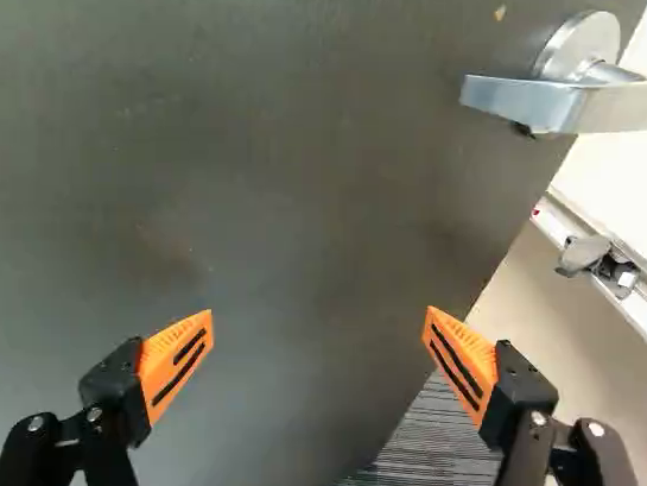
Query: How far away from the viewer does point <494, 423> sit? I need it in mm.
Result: 116 millimeters
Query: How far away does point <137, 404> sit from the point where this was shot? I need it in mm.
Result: 110 millimeters
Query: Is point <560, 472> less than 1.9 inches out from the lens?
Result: no
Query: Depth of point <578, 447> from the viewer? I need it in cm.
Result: 10.0 centimeters
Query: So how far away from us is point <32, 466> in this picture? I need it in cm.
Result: 8.0 centimeters
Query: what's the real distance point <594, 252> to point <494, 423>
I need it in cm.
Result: 65.7 centimeters
